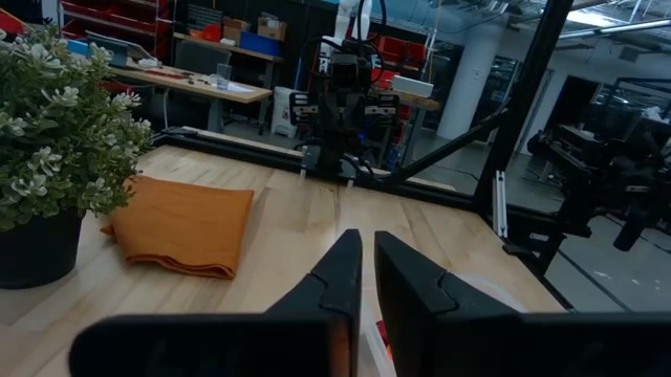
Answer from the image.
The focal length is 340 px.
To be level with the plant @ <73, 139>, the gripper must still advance 150mm.
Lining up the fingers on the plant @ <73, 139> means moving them 206mm to the left and 7mm up.
